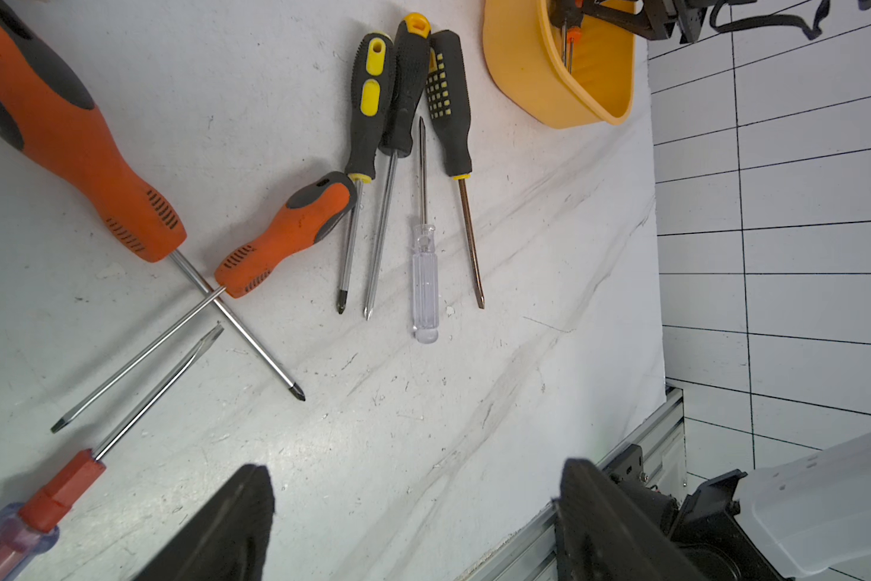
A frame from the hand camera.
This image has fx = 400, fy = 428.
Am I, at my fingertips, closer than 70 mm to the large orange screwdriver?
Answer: No
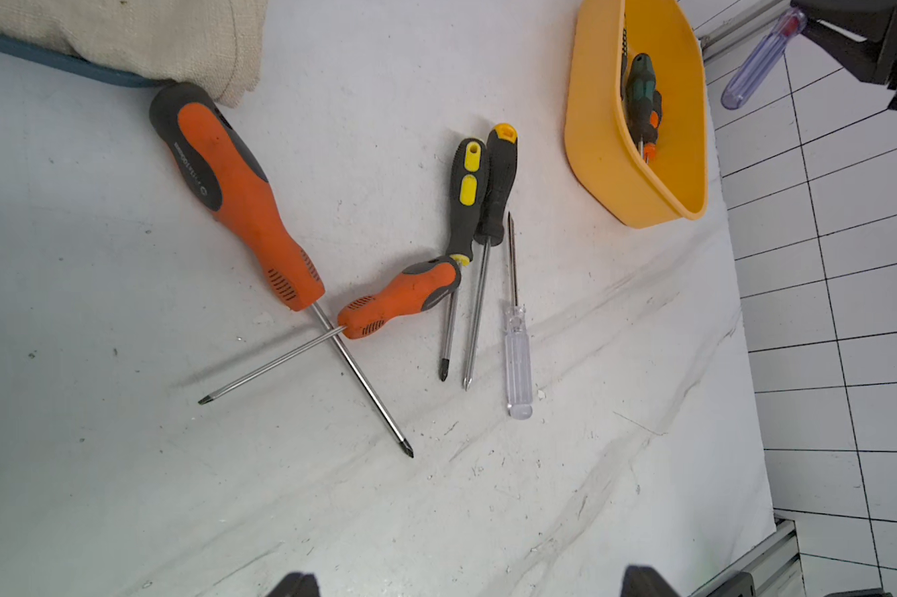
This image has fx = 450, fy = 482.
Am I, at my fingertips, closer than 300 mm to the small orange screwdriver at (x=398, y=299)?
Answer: Yes
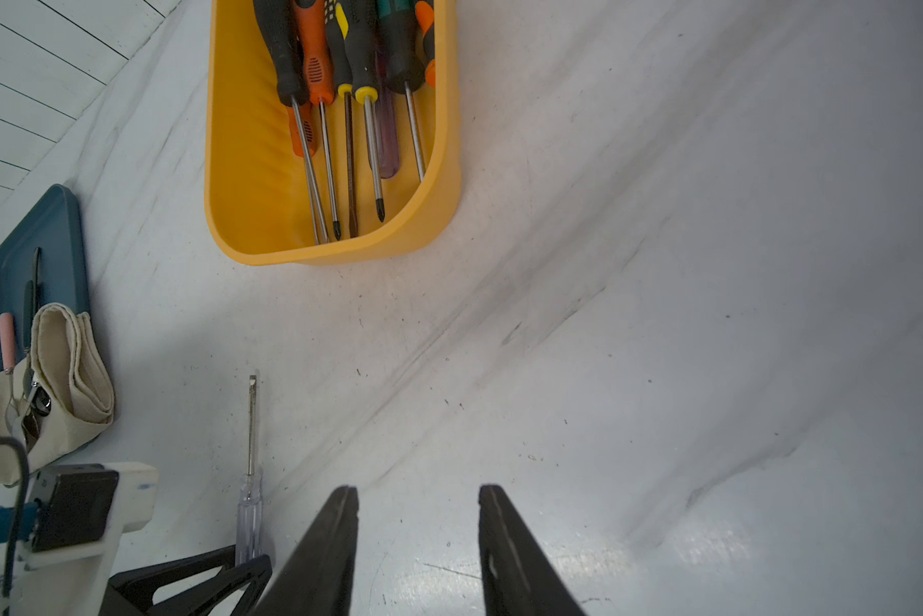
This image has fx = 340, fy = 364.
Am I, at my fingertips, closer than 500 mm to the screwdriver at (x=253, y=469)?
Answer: Yes
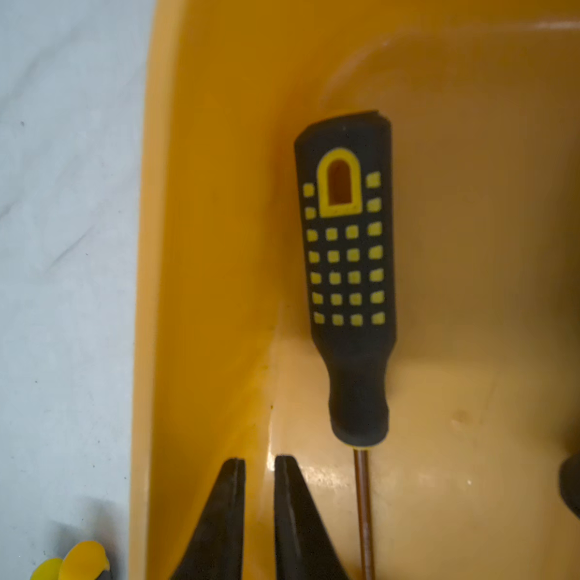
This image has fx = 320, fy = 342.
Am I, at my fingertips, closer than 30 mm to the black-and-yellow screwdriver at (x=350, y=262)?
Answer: No
